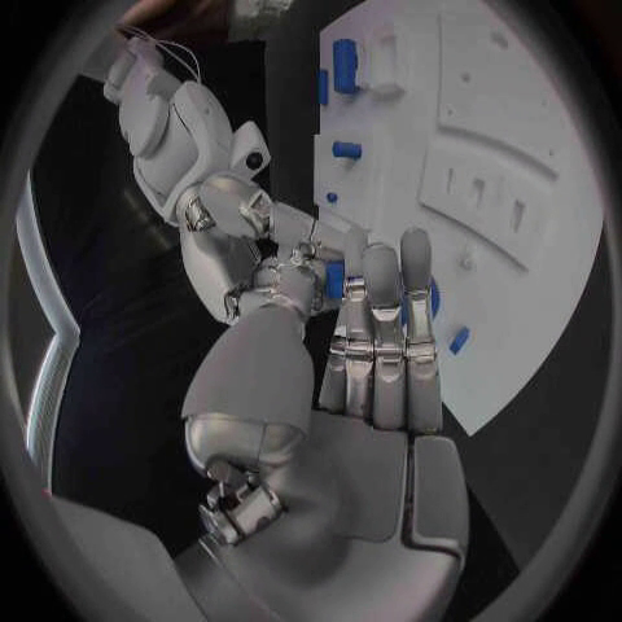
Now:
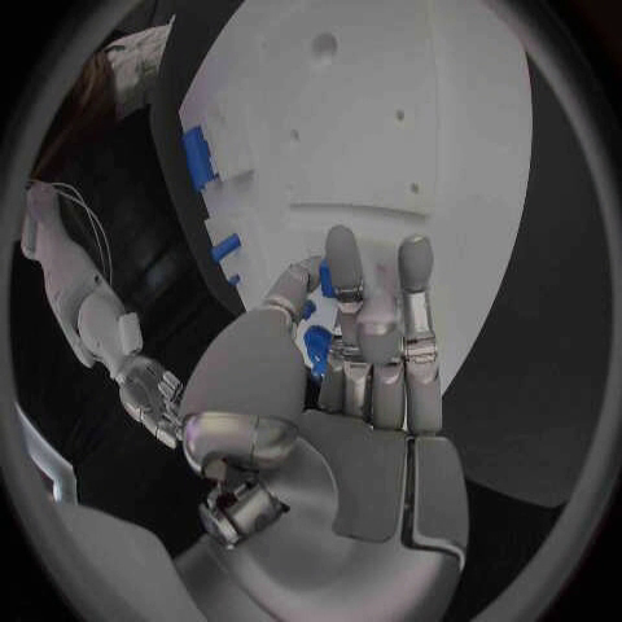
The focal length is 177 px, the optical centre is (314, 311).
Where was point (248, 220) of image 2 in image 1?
[380, 135]
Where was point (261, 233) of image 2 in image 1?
[389, 153]
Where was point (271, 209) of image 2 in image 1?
[414, 131]
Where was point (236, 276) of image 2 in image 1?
[334, 195]
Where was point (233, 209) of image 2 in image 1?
[361, 126]
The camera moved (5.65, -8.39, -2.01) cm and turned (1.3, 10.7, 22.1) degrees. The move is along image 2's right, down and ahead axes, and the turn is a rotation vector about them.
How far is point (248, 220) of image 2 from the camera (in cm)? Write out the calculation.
Match in image 1: (380, 135)
Lens distortion: too large to triangulate
Depth ≈ 18.2 cm
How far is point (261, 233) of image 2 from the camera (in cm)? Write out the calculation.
Match in image 1: (389, 153)
Lens distortion: too large to triangulate
Depth ≈ 18.9 cm
